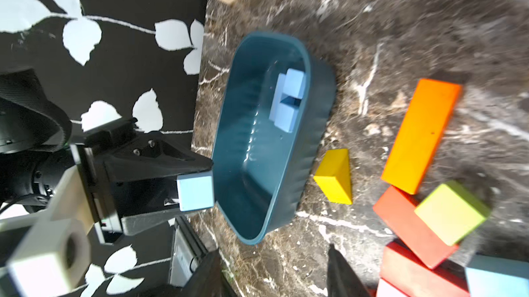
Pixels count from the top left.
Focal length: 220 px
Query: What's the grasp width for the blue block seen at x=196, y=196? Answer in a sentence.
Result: I'd put it at 3.0cm.
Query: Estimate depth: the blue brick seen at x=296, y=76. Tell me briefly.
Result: Close to 27.4cm.
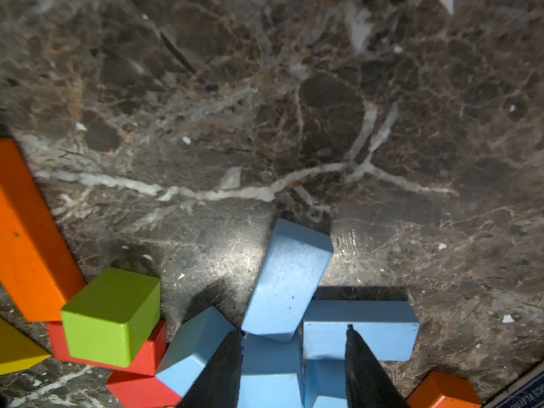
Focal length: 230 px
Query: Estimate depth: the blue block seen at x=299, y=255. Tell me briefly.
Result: Close to 10.5cm.
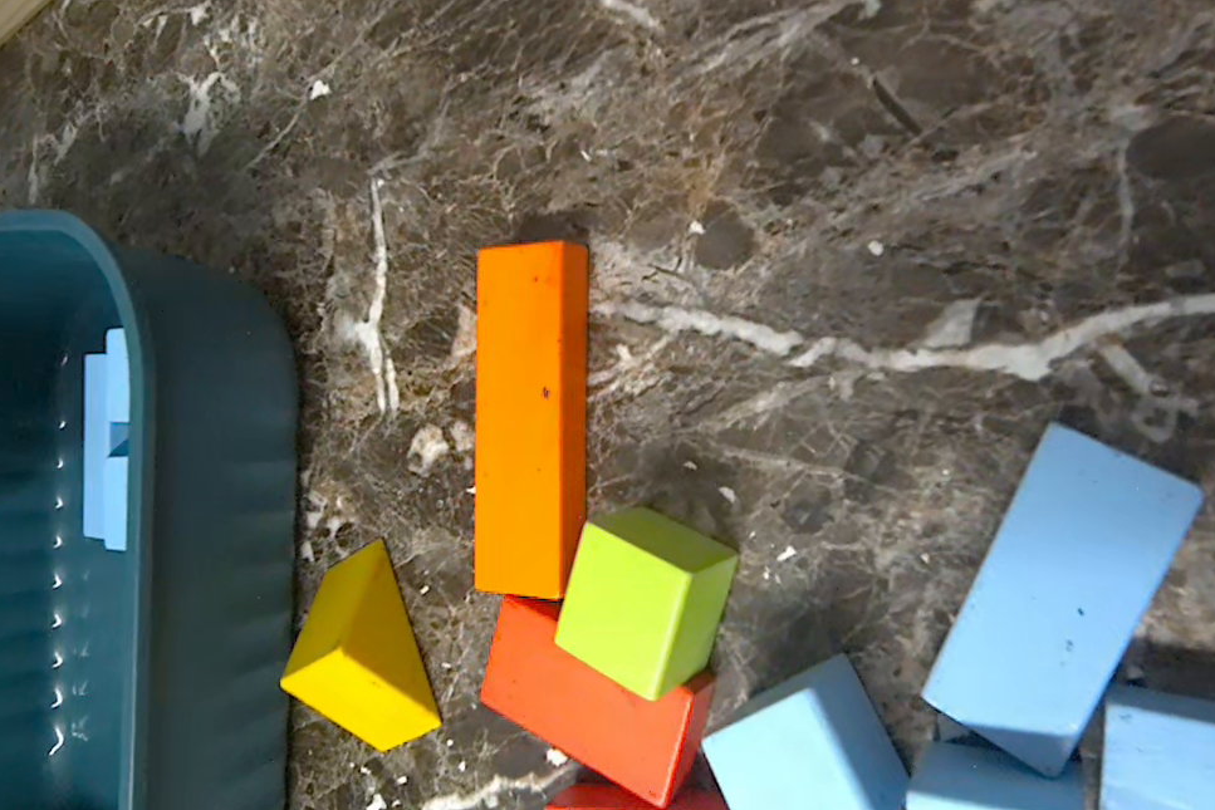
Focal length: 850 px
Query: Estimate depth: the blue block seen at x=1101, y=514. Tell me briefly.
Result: Close to 16.3cm.
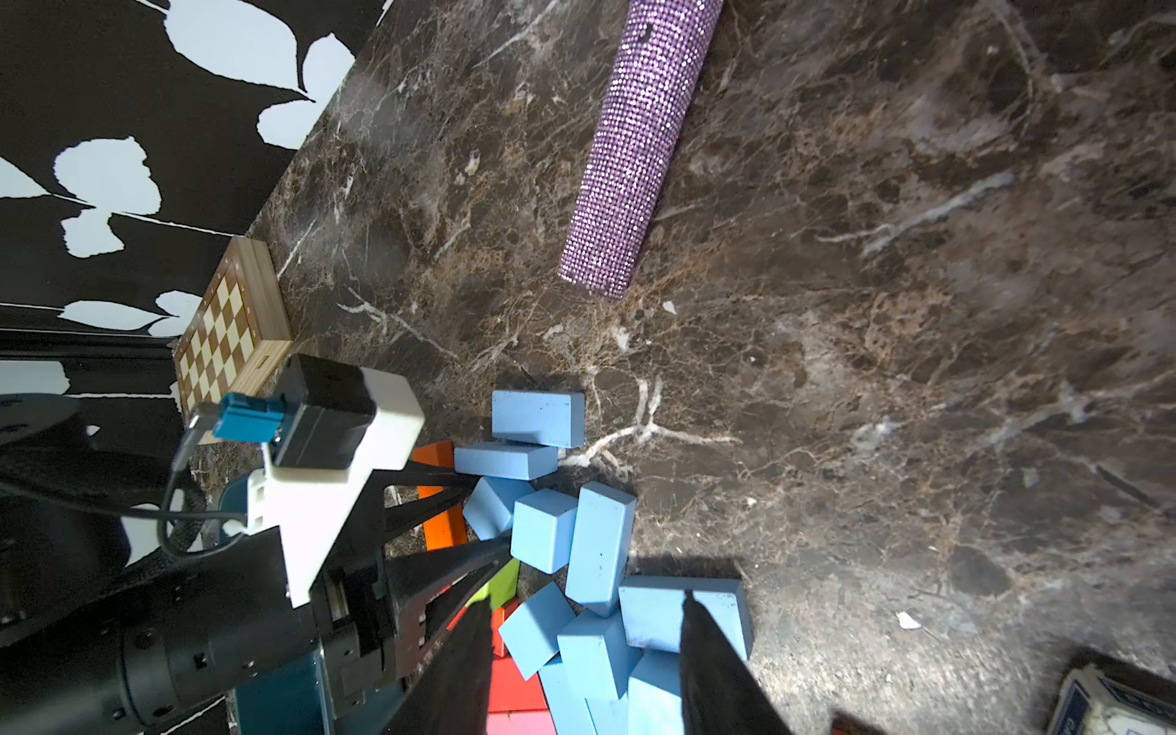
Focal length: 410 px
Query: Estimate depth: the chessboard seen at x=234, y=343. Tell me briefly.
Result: Close to 43.7cm.
